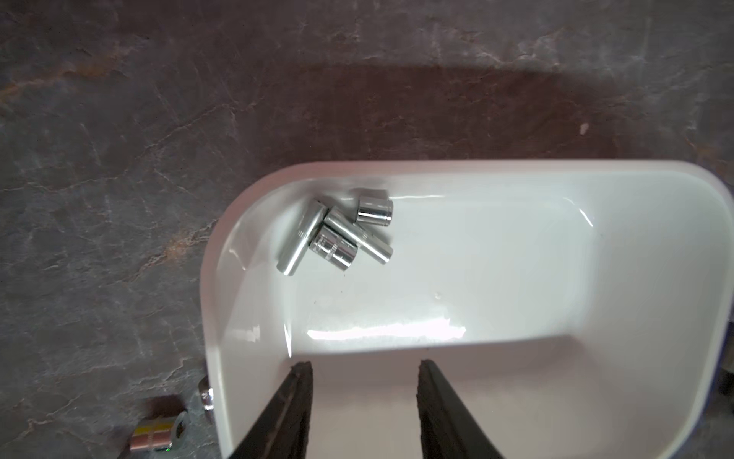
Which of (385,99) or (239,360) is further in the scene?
(385,99)

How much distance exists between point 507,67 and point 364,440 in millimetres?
237

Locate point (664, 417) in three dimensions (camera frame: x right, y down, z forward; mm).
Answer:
(170, 101, 145)

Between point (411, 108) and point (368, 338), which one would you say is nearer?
point (411, 108)

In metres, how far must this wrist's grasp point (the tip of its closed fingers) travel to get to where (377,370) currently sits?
0.101

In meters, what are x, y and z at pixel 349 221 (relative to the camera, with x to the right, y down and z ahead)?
(-0.009, -0.004, 0.157)

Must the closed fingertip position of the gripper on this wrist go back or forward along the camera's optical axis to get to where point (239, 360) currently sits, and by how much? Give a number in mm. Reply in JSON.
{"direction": "forward", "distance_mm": 24}

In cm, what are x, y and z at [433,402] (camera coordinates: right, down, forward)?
(2.0, 4.8, 7.5)

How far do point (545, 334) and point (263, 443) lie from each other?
0.690ft

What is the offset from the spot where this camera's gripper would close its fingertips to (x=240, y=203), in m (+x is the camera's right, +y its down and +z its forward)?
(-0.047, -0.059, 0.001)

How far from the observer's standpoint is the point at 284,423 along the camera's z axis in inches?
2.65

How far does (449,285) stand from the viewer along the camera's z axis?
17.9 cm

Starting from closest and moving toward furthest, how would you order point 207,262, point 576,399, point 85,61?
point 207,262
point 85,61
point 576,399

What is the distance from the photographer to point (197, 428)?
184mm

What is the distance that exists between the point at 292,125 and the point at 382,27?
0.245ft

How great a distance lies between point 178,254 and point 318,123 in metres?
0.116

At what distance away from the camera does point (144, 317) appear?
0.167 metres

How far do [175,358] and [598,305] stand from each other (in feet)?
0.972

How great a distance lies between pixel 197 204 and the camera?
0.518 feet

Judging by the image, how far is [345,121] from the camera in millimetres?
157

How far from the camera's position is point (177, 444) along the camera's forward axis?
17.0cm

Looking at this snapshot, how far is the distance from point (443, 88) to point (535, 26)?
0.217ft

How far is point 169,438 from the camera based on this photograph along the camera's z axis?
0.164 meters

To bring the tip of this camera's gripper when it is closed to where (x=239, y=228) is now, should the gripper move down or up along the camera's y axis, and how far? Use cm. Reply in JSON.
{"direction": "up", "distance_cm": 5.0}

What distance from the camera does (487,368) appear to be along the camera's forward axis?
19.4cm

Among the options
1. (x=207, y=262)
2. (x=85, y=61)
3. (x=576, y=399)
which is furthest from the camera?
(x=576, y=399)

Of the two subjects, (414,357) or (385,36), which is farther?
(414,357)
